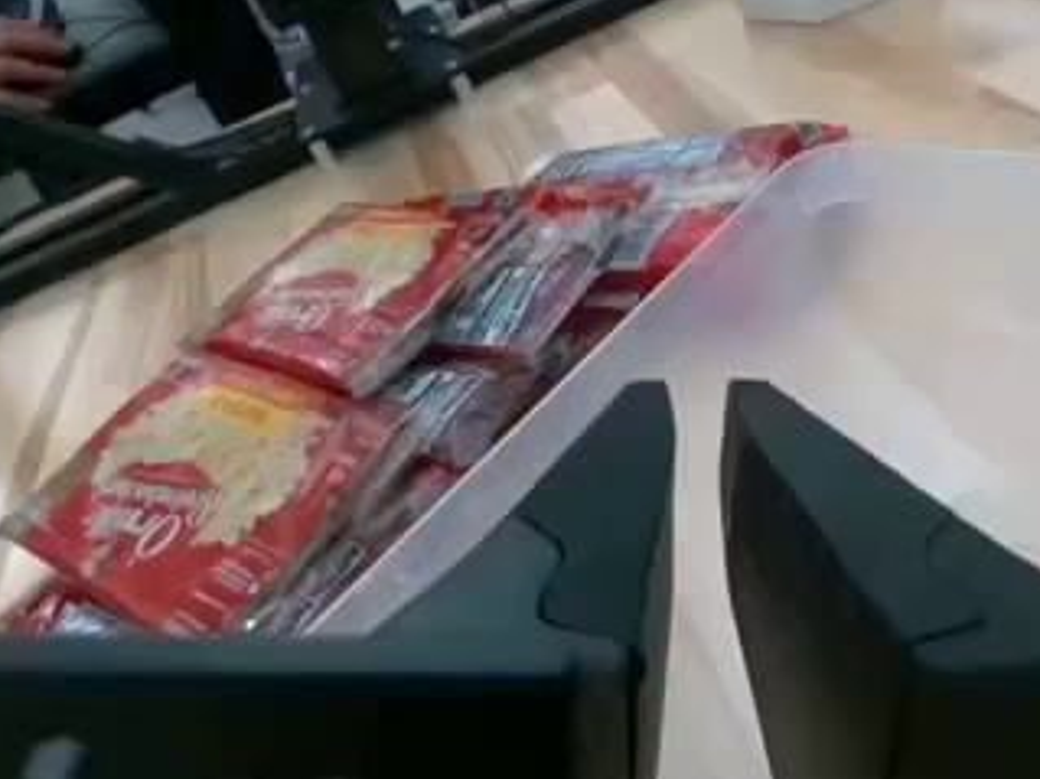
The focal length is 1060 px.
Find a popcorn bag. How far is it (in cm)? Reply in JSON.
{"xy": [200, 497], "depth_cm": 36.3}
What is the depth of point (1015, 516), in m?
0.280
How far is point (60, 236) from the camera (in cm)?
74.0
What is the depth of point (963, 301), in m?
0.359
